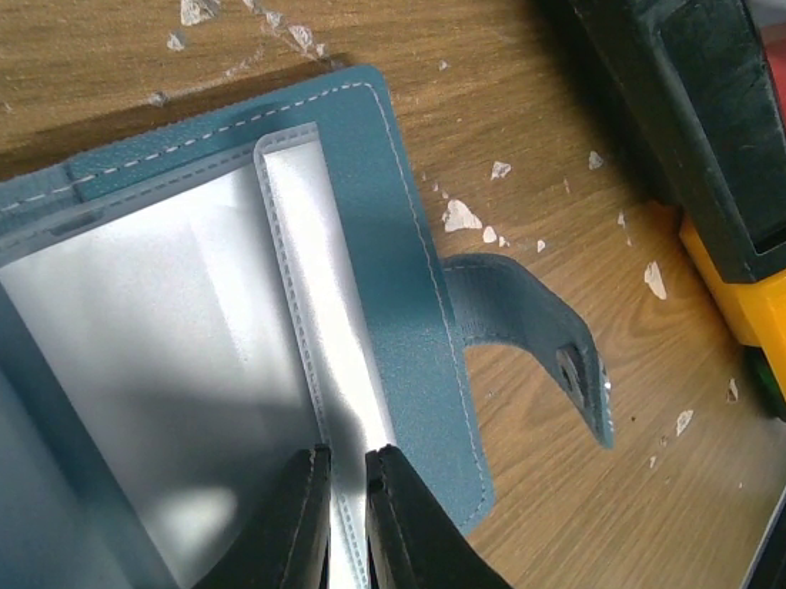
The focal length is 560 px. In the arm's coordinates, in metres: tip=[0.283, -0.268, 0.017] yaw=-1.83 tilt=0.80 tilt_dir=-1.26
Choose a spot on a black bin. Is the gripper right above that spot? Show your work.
Black bin: pixel (688, 91)
Going straight down, the gripper lands at: (345, 482)
Offset right in the picture ≈ 0.083 m
Offset up in the picture ≈ 0.075 m
Picture right, in the arm's axes = (cos(yaw), sin(yaw)) = (cos(-1.83), sin(-1.83)) = (-0.256, -0.967)
Picture up, in the arm's axes = (-sin(yaw), cos(yaw)) = (0.967, -0.256)
Move = offset right · picture right + offset up · picture up = 0.083 · (-0.256, -0.967) + 0.075 · (0.967, -0.256) = (0.051, -0.099) m
New position = tip + move = (0.283, -0.268) + (0.051, -0.099) = (0.334, -0.367) m
Distance to move = √(0.051² + (-0.099)²) = 0.111 m
Lined up (within 0.02 m)? 0.111 ≥ 0.02, so no
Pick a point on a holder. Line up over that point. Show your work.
Holder: pixel (424, 320)
Going straight down, the gripper lands at: (345, 482)
Offset right in the picture ≈ 0.022 m
Offset up in the picture ≈ 0.027 m
Picture right, in the arm's axes = (cos(yaw), sin(yaw)) = (cos(-1.83), sin(-1.83)) = (-0.256, -0.967)
Picture up, in the arm's axes = (-sin(yaw), cos(yaw)) = (0.967, -0.256)
Move = offset right · picture right + offset up · picture up = 0.022 · (-0.256, -0.967) + 0.027 · (0.967, -0.256) = (0.020, -0.028) m
New position = tip + move = (0.283, -0.268) + (0.020, -0.028) = (0.303, -0.296) m
Distance to move = √(0.020² + (-0.028)²) = 0.034 m
Lined up already (within 0.02 m)? 0.034 ≥ 0.02, so no
